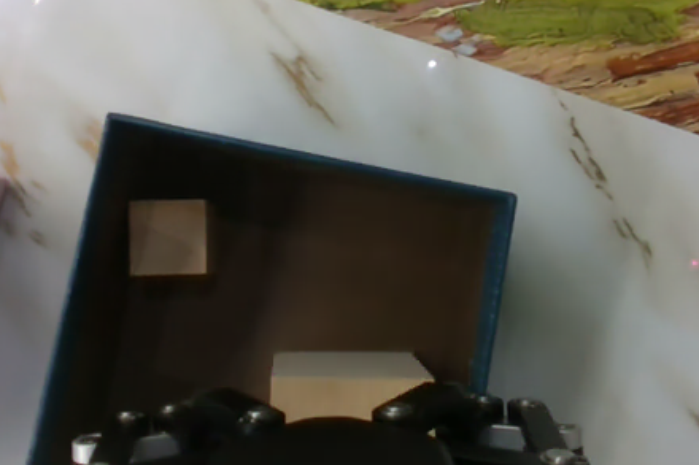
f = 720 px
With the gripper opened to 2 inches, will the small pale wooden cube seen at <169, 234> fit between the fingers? yep
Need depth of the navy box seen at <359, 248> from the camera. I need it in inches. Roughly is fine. 13 inches
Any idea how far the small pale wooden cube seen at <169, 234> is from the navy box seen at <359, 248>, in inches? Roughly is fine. 3 inches
